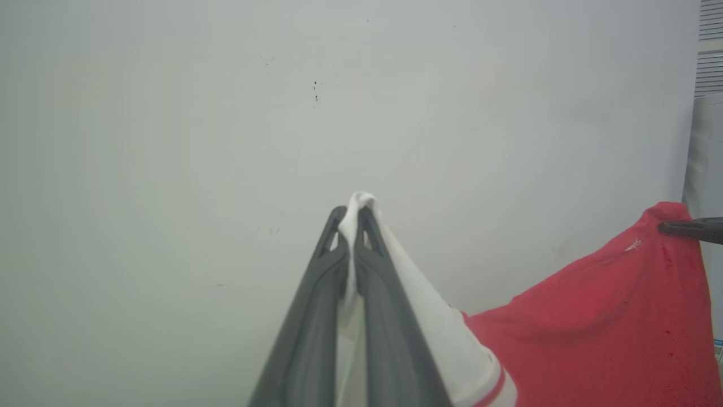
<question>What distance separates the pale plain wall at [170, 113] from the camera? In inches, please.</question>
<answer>About 17.8 in.</answer>
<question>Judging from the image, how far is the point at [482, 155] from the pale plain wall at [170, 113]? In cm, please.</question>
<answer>About 61.5 cm.</answer>
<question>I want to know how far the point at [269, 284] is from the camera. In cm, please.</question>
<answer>About 53.2 cm.</answer>
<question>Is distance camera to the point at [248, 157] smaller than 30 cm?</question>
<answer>Nope.</answer>
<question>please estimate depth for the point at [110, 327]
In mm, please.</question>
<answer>About 467 mm.</answer>
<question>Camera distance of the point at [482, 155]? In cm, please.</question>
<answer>About 61.6 cm.</answer>
